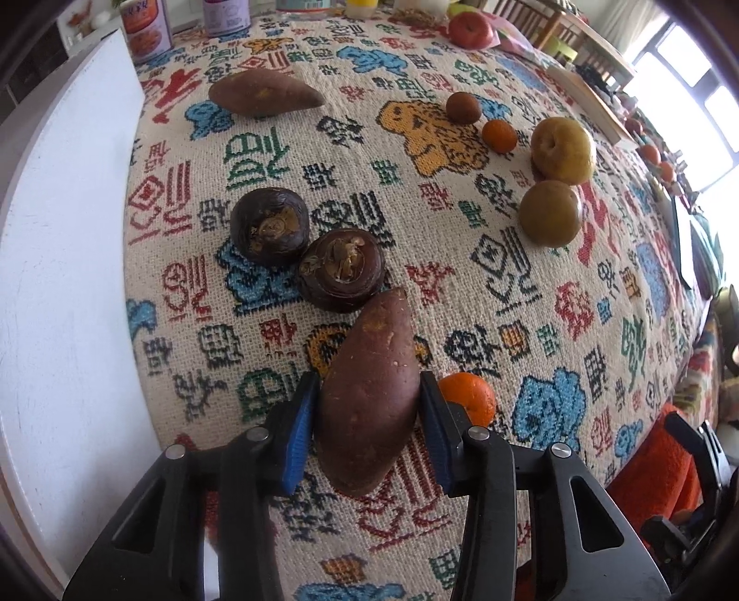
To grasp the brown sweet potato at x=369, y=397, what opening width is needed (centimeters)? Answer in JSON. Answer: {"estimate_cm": 3.7}
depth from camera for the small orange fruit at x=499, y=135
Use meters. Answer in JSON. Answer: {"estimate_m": 0.184}
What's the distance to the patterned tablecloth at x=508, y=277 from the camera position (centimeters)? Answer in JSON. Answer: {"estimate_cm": 16.6}
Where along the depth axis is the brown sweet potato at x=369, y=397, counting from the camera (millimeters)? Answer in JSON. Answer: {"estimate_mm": 98}
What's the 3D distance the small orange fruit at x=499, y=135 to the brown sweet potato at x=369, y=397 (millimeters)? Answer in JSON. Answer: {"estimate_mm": 220}
